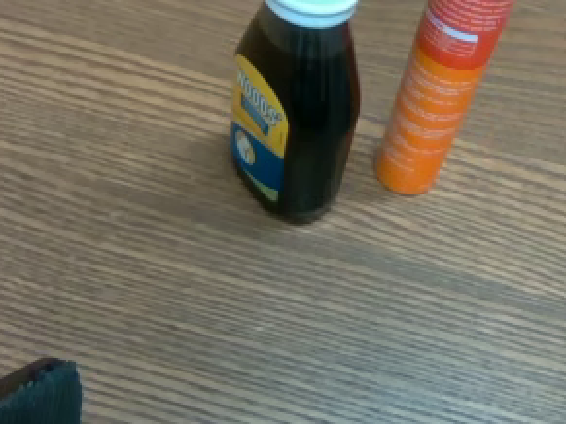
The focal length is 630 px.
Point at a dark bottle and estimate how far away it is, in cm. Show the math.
Location: (296, 82)
Edge pixels: (236, 62), (357, 70)
Size in the image = √((357 - 236)² + (70 - 62)²) = 121 px
Real size ≈ 4.0 cm
Depth = focal length × real size / size in the image = 630 × 4.0 / 121 = 20.8 cm
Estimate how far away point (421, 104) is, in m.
0.230
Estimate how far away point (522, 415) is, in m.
0.222
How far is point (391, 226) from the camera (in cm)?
26.0
